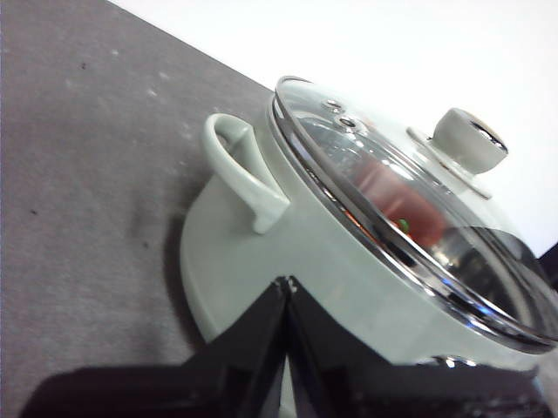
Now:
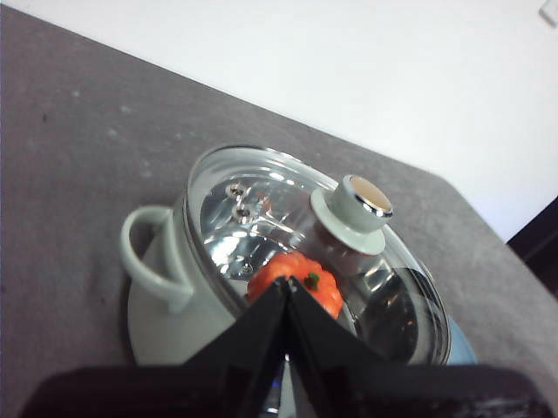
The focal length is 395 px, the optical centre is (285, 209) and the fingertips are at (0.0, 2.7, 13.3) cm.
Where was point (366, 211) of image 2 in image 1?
[483, 139]
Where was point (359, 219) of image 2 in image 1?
[473, 148]
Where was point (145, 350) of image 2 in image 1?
[208, 286]
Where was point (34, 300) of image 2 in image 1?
[68, 229]
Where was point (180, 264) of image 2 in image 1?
[270, 172]
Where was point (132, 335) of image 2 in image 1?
[187, 274]
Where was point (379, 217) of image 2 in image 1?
[498, 147]
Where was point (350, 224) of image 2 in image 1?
[458, 156]
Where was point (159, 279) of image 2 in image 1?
[251, 178]
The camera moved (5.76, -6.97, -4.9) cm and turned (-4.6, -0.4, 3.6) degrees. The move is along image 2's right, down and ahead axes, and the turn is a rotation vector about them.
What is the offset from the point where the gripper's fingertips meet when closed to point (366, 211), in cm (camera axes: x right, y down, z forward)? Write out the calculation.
Same point in image 1: (483, 139)
Lens distortion: small
Without the rotation = (483, 139) rotated by (4.6, 0.4, -3.6) degrees = (484, 93)
Parallax in x = 484 - 366 = 118 px
Pixels from centre = 484 - 285 = 199 px
Depth = (focal length × move right - pixels from centre × move ahead) / parallax = (395 × 5.76 - 199 × (-4.9)) / 118 = (2275.2 - (-975.1)) / 118 = 3250.3 / 118 = 27.5 cm
Right of the camera = (x - centre x) × depth / focal length = (366 - 285) × 27.5 / 395 = 5.6 cm
Down from the camera = (y - centre y) × depth / focal length = (211 - 209) × 27.5 / 395 = 0.1 cm
Offset = (right, down, depth) - fingertips = (5.6, 0.1, 27.5) - (0.0, 2.7, 13.3) = (5.6, -2.6, 14.2) cm
Is that point where the fingertips would close? no
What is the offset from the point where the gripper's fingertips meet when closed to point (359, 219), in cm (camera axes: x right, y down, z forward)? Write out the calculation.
Same point in image 1: (473, 148)
Lens distortion: small
Without the rotation = (473, 148) rotated by (4.6, 0.4, -3.6) degrees = (474, 103)
Parallax in y = 103 - 219 = -116 px
Pixels from centre = 103 - 209 = -106 px
Depth = (focal length × move down - pixels from centre × move ahead) / parallax = (395 × (-6.97) - (-106) × (-4.9)) / (-116) = (-2753.15 - 519.4) / (-116) = -3272.55 / (-116) = 28.2 cm
Right of the camera = (x - centre x) × depth / focal length = (359 - 285) × 28.2 / 395 = 5.3 cm
Down from the camera = (y - centre y) × depth / focal length = (219 - 209) × 28.2 / 395 = 0.7 cm
Offset = (right, down, depth) - fingertips = (5.3, 0.7, 28.2) - (0.0, 2.7, 13.3) = (5.3, -2.0, 14.9) cm
Is that point where the fingertips would close? no
